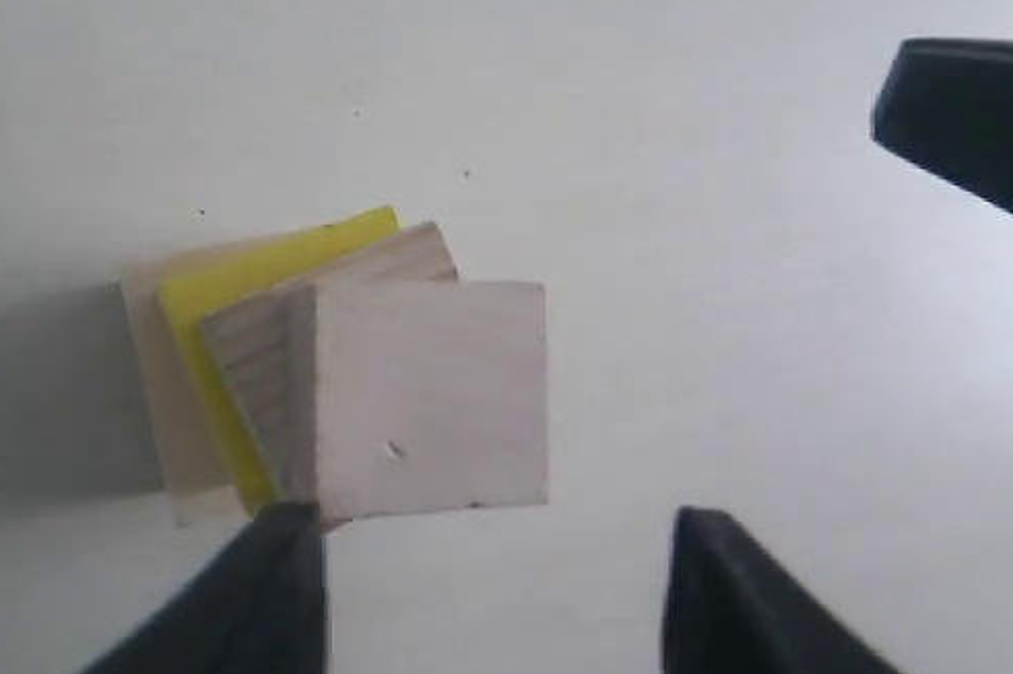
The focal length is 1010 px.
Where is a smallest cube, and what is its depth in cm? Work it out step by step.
Position in the image: (411, 413)
Edges: (389, 284), (401, 512)
Apparent size = √((401 - 389)² + (512 - 284)²) = 228 px
True size ≈ 3.7 cm
Distance = focal length · true size / apparent size = 1010 · 3.7 / 228 = 16.4 cm
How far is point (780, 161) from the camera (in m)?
0.454
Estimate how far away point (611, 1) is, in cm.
42.7
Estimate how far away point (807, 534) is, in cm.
45.6
